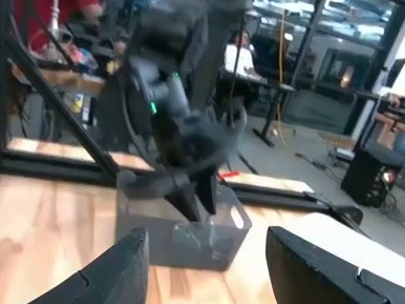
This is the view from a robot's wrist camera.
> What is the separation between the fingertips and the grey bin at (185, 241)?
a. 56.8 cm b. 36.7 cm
b
